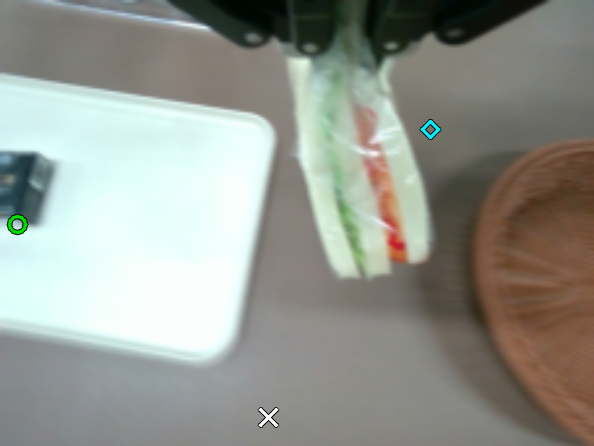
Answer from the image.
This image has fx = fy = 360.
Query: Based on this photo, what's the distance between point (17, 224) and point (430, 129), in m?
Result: approx. 0.459m
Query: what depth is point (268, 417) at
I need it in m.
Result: approx. 0.322m
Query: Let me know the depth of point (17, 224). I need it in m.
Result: approx. 0.362m
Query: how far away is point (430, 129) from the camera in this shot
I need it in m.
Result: approx. 0.424m
